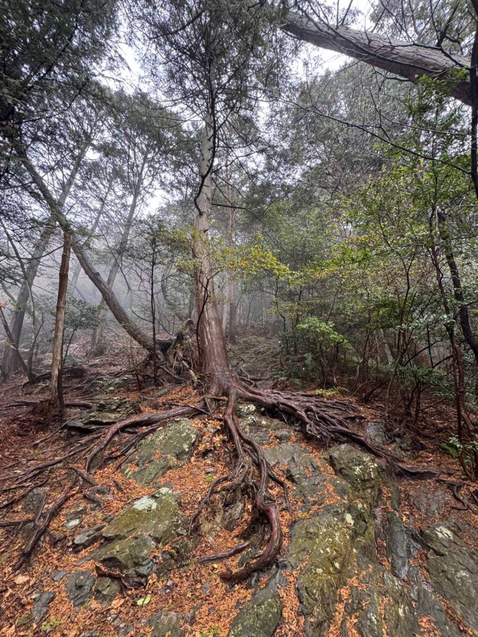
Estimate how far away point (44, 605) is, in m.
2.003
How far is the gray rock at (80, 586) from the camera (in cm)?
216.4
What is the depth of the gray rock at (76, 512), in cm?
290.4
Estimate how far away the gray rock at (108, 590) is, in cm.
215.2
